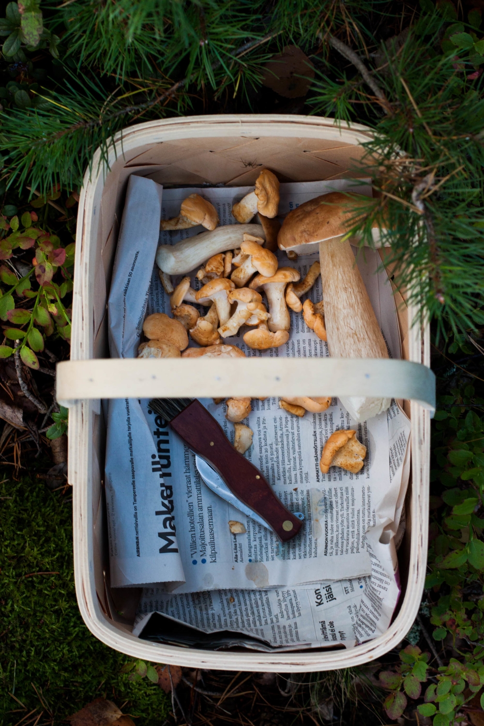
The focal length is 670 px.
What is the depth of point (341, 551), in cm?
52.7
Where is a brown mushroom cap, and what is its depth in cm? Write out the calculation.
Pixel: (315, 222)
Opposite edges: (278, 245), (350, 201)
Size in the image = sqrt((350 - 278)^2 + (245 - 201)^2) = 84 px
True size: about 6.2 cm
Depth = focal length * true size / size in the image = 670 * 6.2 / 84 = 49.5 cm
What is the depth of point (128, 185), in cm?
52.8
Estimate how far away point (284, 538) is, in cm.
52.0
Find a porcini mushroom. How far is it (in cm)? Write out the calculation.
Pixel: (339, 285)
Opposite edges: (315, 198), (376, 414)
Size in the image = sqrt((376 - 315)^2 + (414 - 198)^2) = 224 px
True size: about 17.0 cm
Depth = focal length * true size / size in the image = 670 * 17.0 / 224 = 50.8 cm
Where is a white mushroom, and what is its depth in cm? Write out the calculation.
Pixel: (203, 248)
Opposite edges: (158, 265), (260, 226)
Size in the image = sqrt((260 - 158)^2 + (265 - 226)^2) = 109 px
True size: about 8.9 cm
Depth = focal length * true size / size in the image = 670 * 8.9 / 109 = 54.7 cm
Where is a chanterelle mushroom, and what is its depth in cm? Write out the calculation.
Pixel: (276, 295)
Opposite edges: (278, 329), (279, 267)
Size in the image = sqrt((279 - 278)^2 + (329 - 267)^2) = 62 px
True size: about 5.1 cm
Depth = focal length * true size / size in the image = 670 * 5.1 / 62 = 55.1 cm
